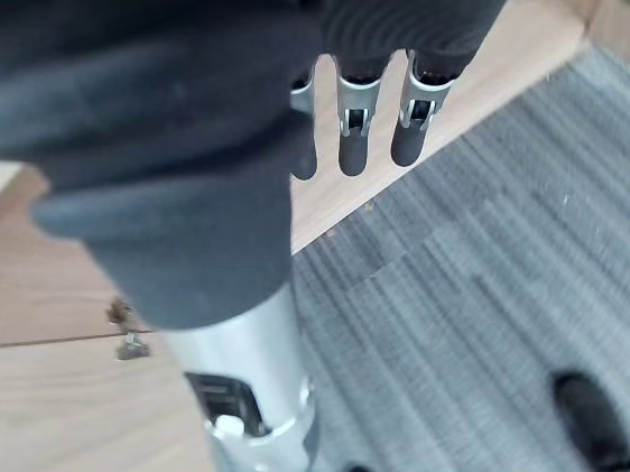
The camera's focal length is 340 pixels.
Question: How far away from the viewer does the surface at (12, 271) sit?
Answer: 44.8 cm.

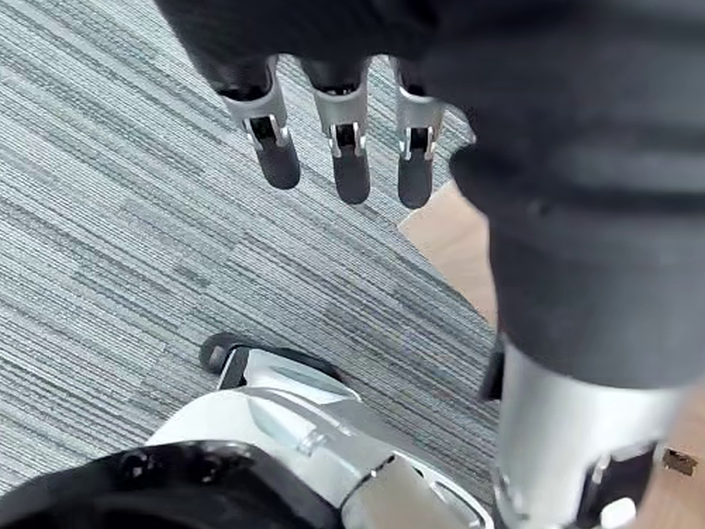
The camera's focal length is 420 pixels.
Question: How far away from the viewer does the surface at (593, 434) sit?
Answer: 5.8 cm.

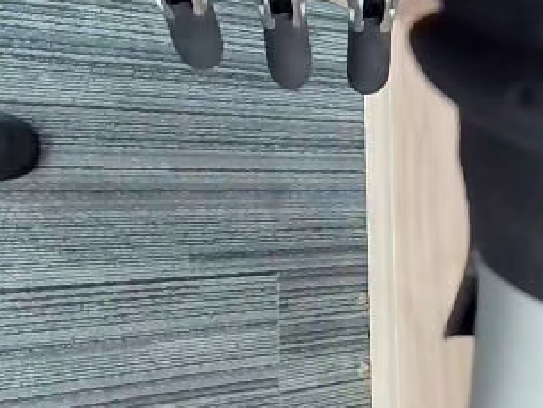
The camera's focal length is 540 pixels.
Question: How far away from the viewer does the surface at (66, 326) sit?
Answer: 57.6 cm.

